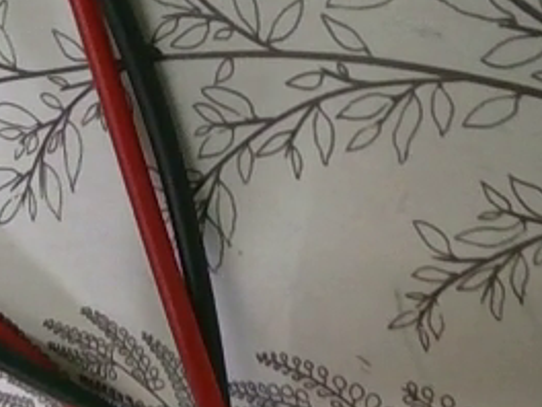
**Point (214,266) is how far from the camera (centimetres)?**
10.0 cm

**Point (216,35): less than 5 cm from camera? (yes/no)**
No

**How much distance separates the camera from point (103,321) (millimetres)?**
109 mm

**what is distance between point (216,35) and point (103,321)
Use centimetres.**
4.3 cm

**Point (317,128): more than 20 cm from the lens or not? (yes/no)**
No

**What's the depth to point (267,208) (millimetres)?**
95 mm

